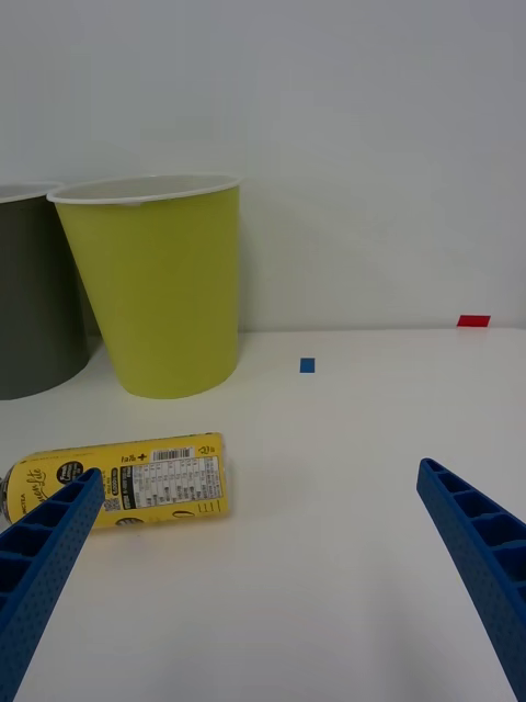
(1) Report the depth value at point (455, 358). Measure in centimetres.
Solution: 55.8
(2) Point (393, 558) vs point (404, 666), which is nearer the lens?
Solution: point (404, 666)
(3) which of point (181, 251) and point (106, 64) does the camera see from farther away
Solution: point (106, 64)
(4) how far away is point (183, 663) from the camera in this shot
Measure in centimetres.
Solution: 25.3
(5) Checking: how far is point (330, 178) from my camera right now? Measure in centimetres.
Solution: 55.1
